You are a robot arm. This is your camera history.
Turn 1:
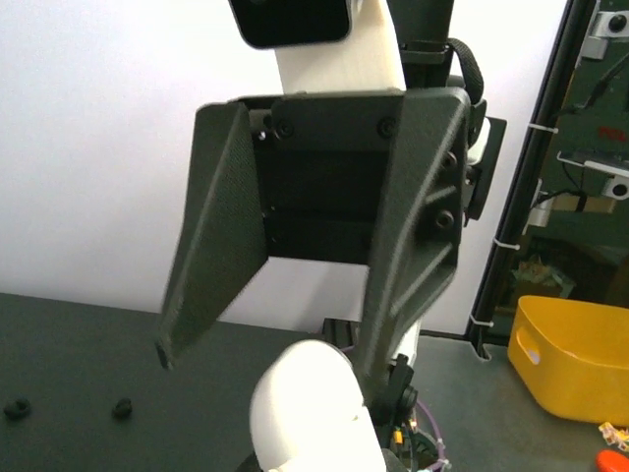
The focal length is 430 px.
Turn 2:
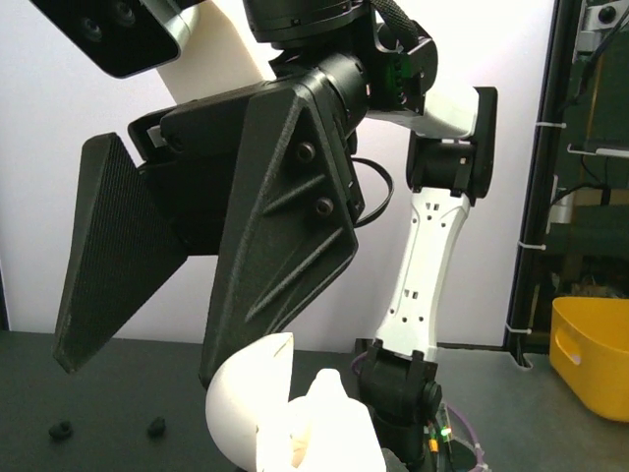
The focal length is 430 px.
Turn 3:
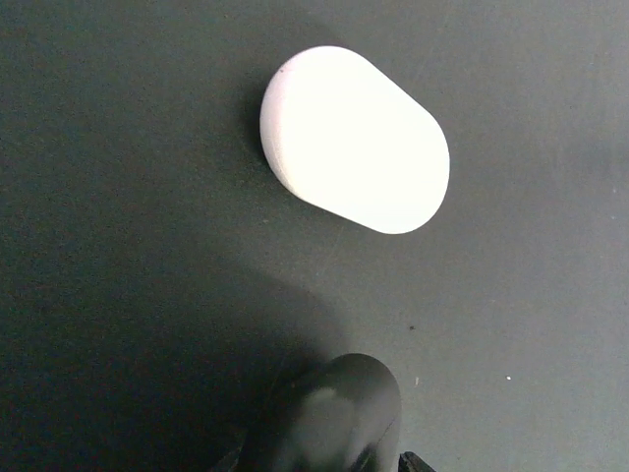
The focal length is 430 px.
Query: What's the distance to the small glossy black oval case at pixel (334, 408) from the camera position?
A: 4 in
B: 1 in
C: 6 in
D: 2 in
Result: A
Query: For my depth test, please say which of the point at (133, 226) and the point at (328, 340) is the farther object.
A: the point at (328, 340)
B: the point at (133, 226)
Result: A
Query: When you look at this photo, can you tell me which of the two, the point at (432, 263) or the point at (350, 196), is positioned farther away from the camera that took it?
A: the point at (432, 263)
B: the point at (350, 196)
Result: A
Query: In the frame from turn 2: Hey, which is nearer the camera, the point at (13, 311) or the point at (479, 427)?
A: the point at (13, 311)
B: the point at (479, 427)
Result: B
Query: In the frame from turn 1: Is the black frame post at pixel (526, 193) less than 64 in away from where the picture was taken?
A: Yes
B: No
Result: A
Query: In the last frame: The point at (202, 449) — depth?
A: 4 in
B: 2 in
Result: A
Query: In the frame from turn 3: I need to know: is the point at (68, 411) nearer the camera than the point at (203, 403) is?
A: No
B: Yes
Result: B
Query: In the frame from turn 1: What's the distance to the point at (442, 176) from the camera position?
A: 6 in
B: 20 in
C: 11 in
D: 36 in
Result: A
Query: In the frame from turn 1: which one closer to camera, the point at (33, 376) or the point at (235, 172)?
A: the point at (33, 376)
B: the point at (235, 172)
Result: B
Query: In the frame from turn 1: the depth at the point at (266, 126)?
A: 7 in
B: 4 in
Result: A
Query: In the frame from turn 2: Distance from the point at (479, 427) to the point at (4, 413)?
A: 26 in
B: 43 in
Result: A
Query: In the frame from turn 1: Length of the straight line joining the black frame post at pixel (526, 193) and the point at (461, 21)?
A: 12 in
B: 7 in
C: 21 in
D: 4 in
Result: A
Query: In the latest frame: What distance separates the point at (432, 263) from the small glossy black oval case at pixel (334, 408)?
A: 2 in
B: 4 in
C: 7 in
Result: B
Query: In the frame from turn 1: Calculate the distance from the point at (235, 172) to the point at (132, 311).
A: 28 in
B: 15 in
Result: A
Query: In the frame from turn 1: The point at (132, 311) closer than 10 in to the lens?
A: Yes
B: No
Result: B
